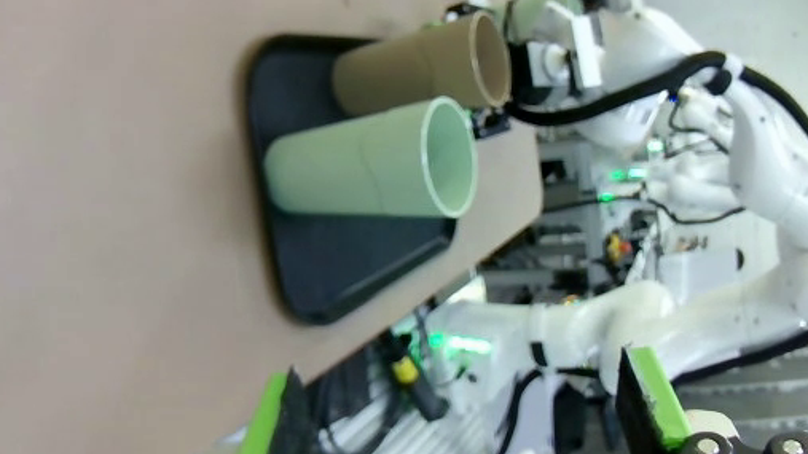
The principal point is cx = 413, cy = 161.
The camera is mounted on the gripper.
[request] Relative to the camera, where is the cup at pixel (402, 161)? Axes are x right, y down, z forward; units are cm.
[reply] (-0.9, 0.0, 39.0)
